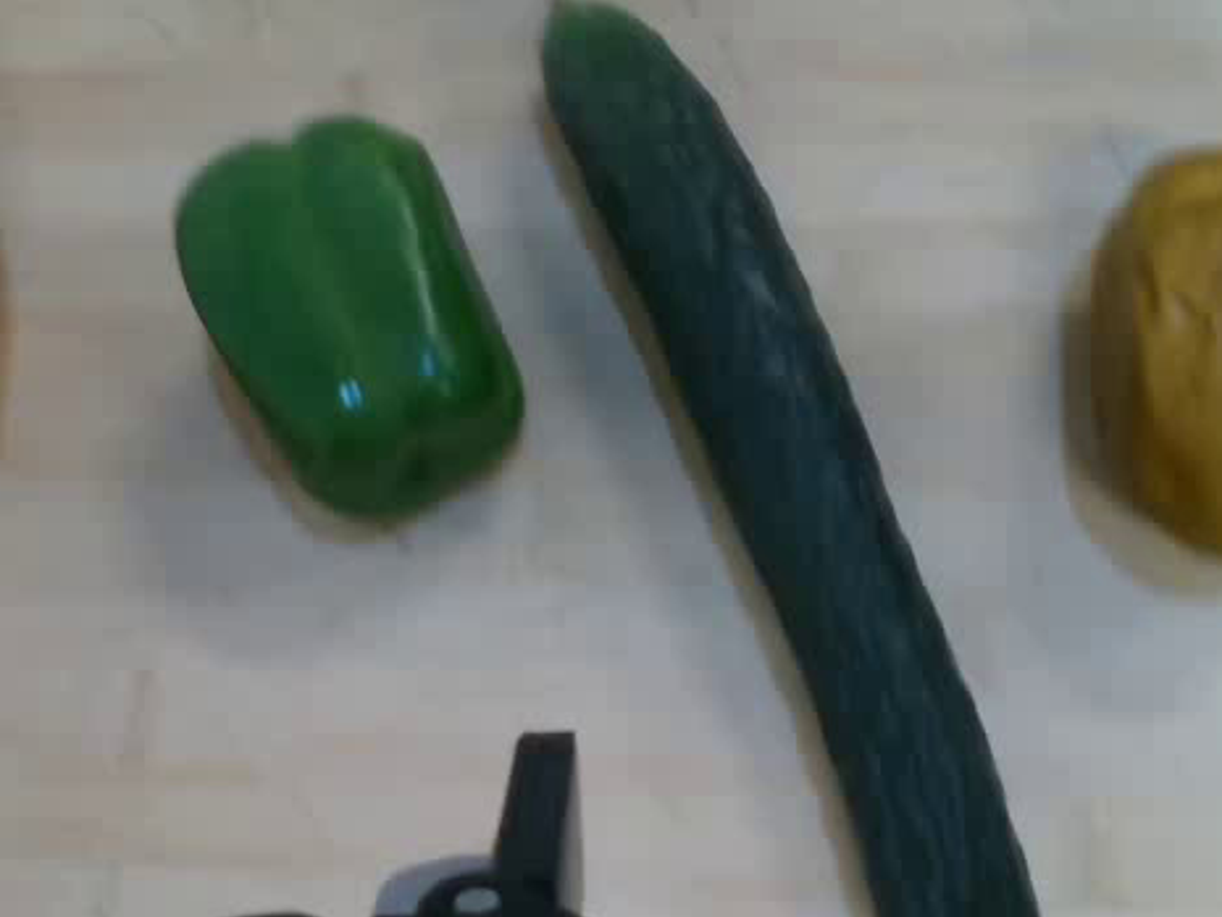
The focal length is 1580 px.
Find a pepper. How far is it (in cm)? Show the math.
Position in the image: (332, 285)
Edges: (278, 146), (425, 506)
Span in the image = √((425 − 278)² + (506 − 146)²) = 389 px
True span ≈ 9.2 cm
Distance = focal length × true span ÷ span in the image = 1580 × 9.2 ÷ 389 = 37.4 cm
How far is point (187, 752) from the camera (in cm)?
39.9
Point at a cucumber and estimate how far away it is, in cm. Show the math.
Position in the image: (676, 193)
Edges: (745, 537), (884, 482)
Span in the image = √((884 − 745)² + (537 − 482)²) = 149 px
True span ≈ 3.5 cm
Distance = focal length × true span ÷ span in the image = 1580 × 3.5 ÷ 149 = 37.1 cm
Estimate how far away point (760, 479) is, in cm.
36.4
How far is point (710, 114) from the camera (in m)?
0.39
